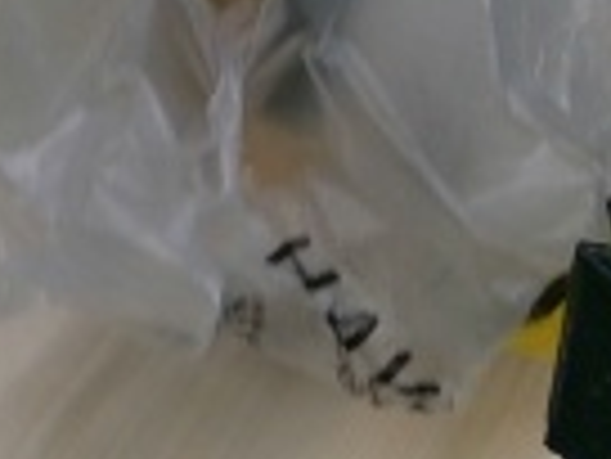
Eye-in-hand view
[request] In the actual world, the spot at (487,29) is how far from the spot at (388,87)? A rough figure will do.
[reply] 2 cm
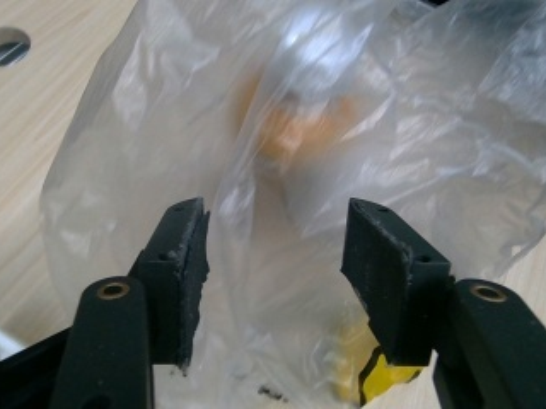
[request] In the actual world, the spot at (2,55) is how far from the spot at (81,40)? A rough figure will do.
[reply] 7 cm
